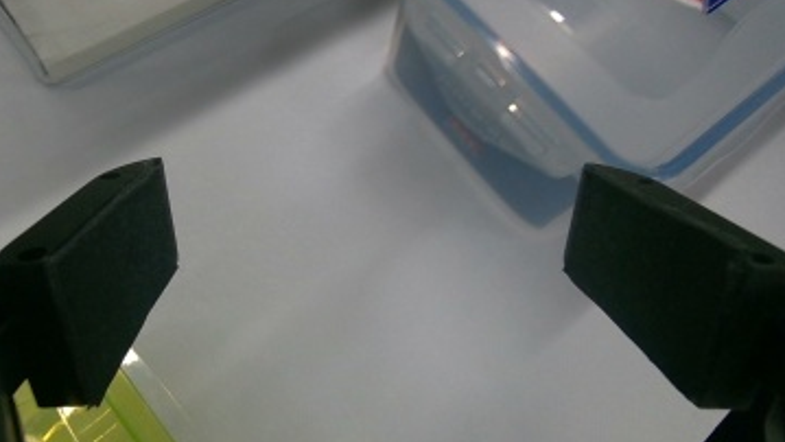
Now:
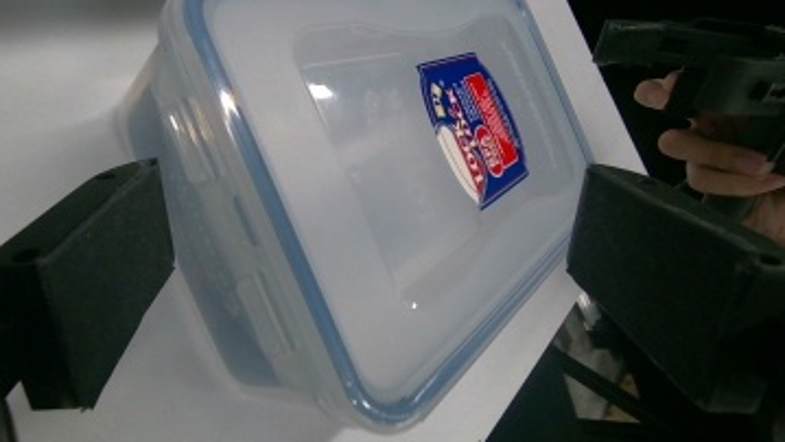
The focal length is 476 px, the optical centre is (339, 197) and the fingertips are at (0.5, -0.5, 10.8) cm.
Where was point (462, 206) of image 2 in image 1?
[685, 17]
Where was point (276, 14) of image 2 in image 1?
out of view
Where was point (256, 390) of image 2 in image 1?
[547, 226]
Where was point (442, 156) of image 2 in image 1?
out of view
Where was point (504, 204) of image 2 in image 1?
[740, 1]
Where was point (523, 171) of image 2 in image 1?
out of view
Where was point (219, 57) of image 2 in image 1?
out of view
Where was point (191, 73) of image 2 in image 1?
out of view
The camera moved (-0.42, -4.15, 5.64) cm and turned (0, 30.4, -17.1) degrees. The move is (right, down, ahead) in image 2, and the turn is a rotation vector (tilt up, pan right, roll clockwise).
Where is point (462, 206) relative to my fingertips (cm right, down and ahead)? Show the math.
In image 1: (685, 17)
Lens distortion: small
With the camera's turn undone = (685, 17) rotated by (0, -30.4, 17.1) degrees = (416, 108)
Disparity in y = 108 - 206 = -98 px
Pixels from centre = 108 - 197 = -89 px
Depth = (focal length * move down - pixels from centre * move ahead) / disparity = (476 * (-4.15) - (-89) * 5.64) / (-98) = (-1975.4 - (-501.96)) / (-98) = -1473.44 / (-98) = 15.0 cm
Right of the camera = (x - centre x) * depth / focal length = (462 - 339) * 15.0 / 476 = 3.9 cm
Down from the camera = (y - centre y) * depth / focal length = (206 - 197) * 15.0 / 476 = 0.3 cm
Offset = (right, down, depth) - fingertips = (3.9, 0.3, 15.0) - (0.5, -0.5, 10.8) = (3.4, 0.8, 4.2) cm
Would the fingertips close on that exact spot? no
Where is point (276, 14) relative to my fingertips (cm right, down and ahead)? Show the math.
In image 1: out of view, so can't triangulate
Estimated depth ~ 12.1 cm
Right of the camera = (x - centre x) * depth / focal length = (276 - 339) * 12.1 / 476 = -1.6 cm
Down from the camera = (y - centre y) * depth / focal length = (14 - 197) * 12.1 / 476 = -4.7 cm
Offset = (right, down, depth) - fingertips = (-1.6, -4.7, 12.1) - (0.5, -0.5, 10.8) = (-2.1, -4.2, 1.3) cm
Would the fingertips close on that exact spot? no
